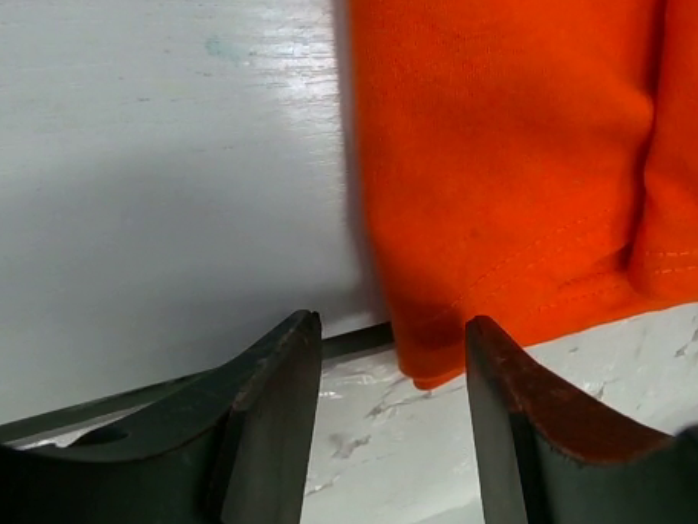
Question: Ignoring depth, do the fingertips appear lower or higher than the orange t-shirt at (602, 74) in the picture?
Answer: lower

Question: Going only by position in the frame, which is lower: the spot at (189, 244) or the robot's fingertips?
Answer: the robot's fingertips

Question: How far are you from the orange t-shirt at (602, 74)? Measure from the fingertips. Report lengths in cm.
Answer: 8.0 centimetres

